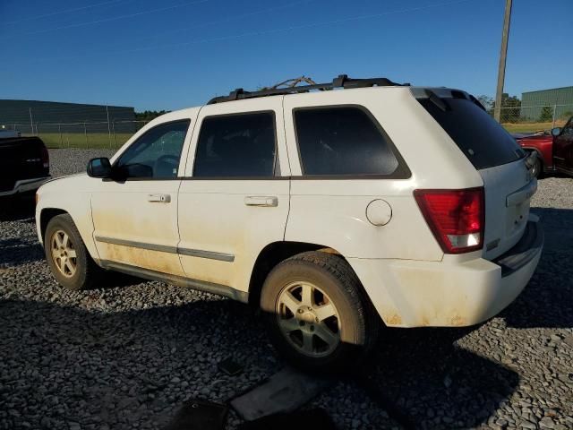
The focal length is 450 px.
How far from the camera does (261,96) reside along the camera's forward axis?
3488 millimetres

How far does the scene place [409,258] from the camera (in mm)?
2570

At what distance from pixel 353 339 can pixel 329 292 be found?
13.0 inches

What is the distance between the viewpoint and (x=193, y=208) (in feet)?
11.4

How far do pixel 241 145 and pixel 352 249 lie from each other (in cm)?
126

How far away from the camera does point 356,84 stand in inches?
120

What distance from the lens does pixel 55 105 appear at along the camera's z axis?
59625 millimetres

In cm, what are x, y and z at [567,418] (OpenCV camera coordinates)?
(160, 116, 254)

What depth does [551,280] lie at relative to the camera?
4.54 metres

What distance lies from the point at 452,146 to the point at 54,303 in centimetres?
396

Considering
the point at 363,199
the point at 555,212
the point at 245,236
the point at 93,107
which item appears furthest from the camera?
the point at 93,107

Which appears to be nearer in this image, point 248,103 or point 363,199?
point 363,199

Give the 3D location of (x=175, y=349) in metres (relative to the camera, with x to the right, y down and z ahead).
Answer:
(-0.86, 1.04, 3.44)

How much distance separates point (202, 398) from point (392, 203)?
1698 mm

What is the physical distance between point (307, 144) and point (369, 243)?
2.72ft

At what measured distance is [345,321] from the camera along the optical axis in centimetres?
281

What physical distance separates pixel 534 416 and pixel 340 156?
1.91 m

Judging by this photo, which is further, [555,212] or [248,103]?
[555,212]

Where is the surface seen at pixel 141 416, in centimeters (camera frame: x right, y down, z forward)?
(-87, 120, 266)

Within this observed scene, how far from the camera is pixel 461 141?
2750 millimetres

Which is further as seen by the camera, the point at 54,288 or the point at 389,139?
the point at 54,288

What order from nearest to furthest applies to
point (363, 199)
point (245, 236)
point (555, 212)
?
1. point (363, 199)
2. point (245, 236)
3. point (555, 212)

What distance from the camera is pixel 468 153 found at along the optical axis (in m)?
2.71
